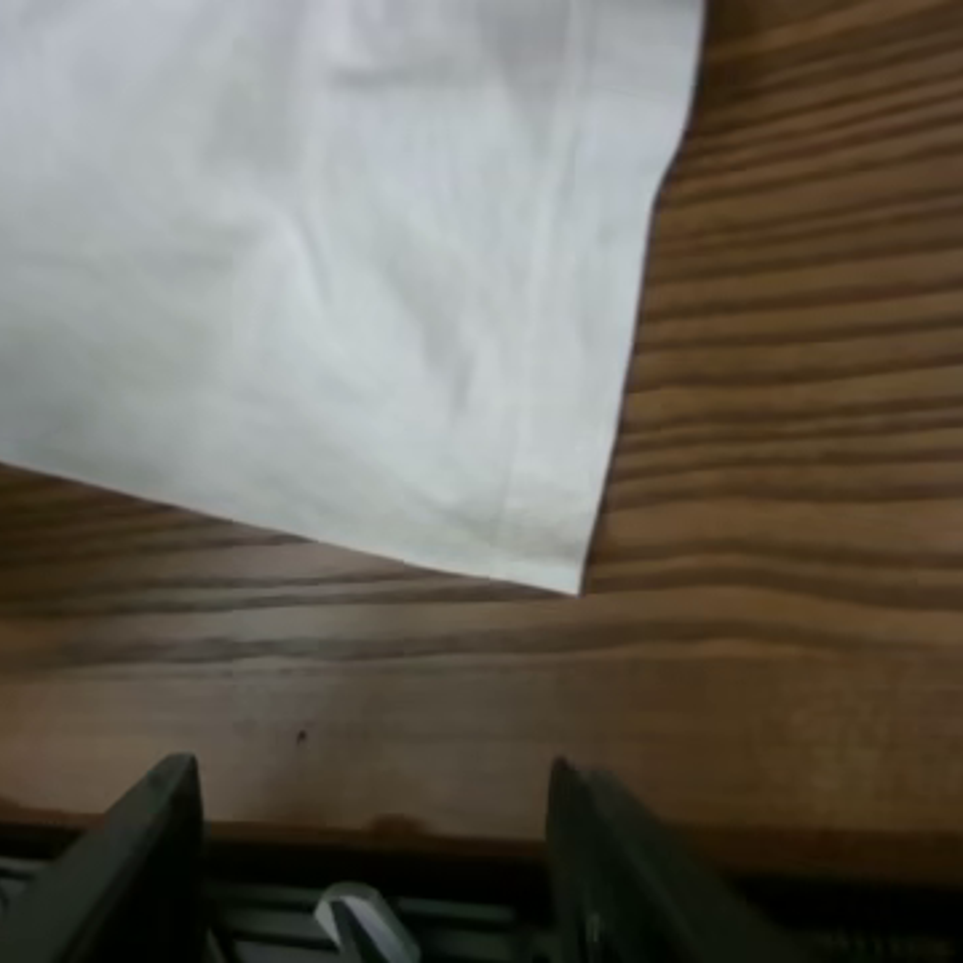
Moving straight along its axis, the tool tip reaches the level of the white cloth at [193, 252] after 16.6 cm.
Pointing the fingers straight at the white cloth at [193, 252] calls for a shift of 5.5 cm to the left and 3.0 cm up.
